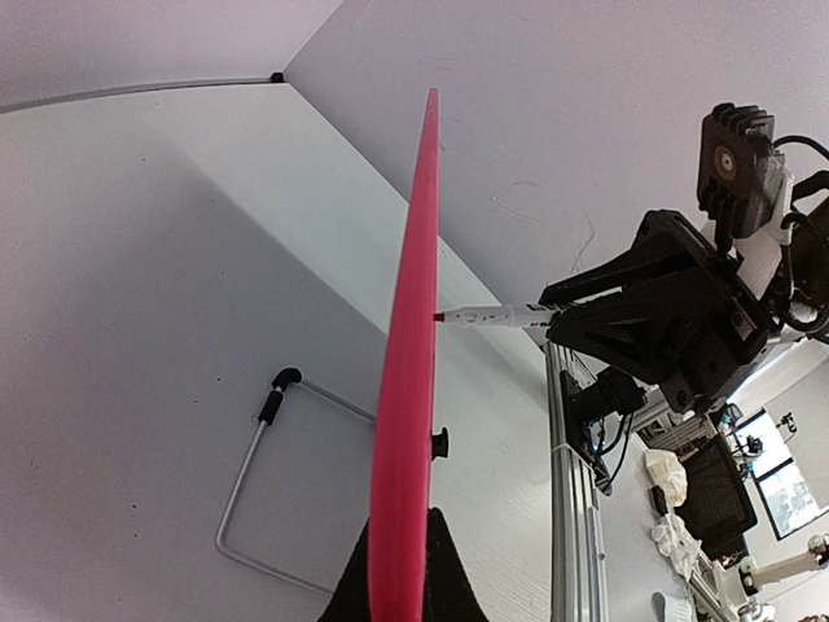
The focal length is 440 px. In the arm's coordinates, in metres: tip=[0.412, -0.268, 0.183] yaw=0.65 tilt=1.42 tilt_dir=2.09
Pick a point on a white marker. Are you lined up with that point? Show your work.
White marker: at (516, 316)
Where the gripper would land if it went straight down: (178, 607)
Error right in the image ≈ 0.050 m
Error up in the image ≈ 0.104 m
Image right, in the arm's axes = (cos(yaw), sin(yaw)) = (cos(0.65), sin(0.65)) = (0.796, 0.605)
Image up, in the arm's axes = (-sin(yaw), cos(yaw)) = (-0.605, 0.796)
Move = error right * image right + error up * image up = 0.050 * (0.796, 0.605) + 0.104 * (-0.605, 0.796) = (-0.023, 0.113) m
New position = tip + move = (0.412, -0.268) + (-0.023, 0.113) = (0.389, -0.155) m
Length of the move = sqrt((-0.023)^2 + 0.113^2) = 0.115 m
Lined up (within 0.02 m)? 0.115 >= 0.02, so no
